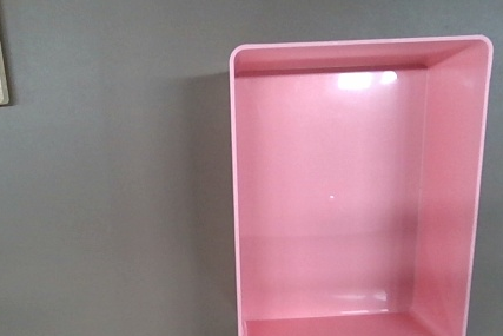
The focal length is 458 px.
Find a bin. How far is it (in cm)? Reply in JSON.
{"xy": [356, 203], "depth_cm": 54.2}
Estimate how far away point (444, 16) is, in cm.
49.5
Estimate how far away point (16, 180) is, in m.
0.53
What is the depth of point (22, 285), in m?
0.56
